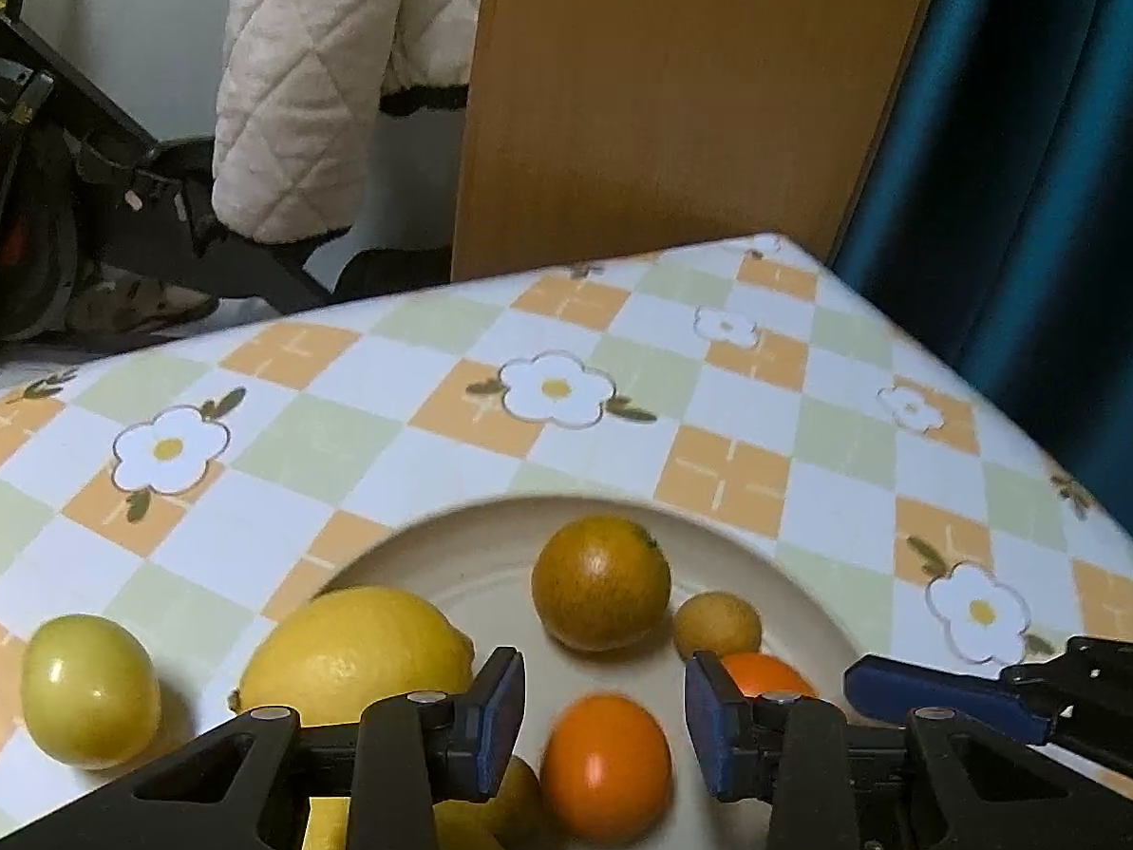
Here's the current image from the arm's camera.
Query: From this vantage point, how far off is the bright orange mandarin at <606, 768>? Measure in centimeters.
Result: Maybe 17.1 cm.
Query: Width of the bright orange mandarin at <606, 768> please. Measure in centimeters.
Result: Something like 3.5 cm.
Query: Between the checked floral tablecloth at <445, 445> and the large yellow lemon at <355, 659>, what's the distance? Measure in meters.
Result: About 0.147 m, straight-line.
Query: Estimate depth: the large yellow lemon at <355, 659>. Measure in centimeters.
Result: The camera is 15.8 cm from the large yellow lemon at <355, 659>.
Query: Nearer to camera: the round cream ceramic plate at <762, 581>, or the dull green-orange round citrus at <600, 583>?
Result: The dull green-orange round citrus, by the look of it.
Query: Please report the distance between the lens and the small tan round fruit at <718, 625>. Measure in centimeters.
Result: Around 21.7 cm.
